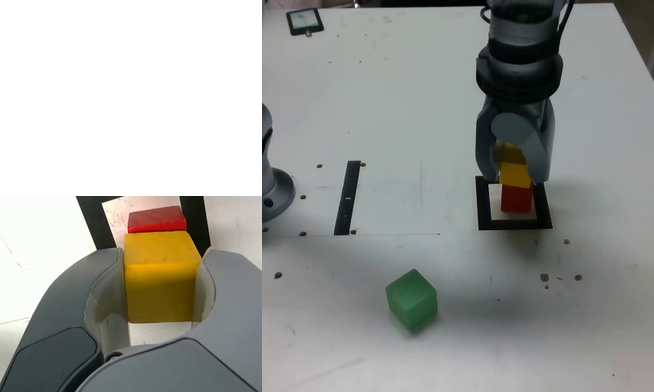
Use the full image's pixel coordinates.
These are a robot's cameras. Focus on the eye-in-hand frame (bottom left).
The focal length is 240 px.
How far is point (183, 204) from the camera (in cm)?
19.3
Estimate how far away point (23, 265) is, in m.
0.23
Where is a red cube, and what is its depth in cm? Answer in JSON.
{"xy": [157, 219], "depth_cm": 16.4}
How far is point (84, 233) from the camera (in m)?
0.21
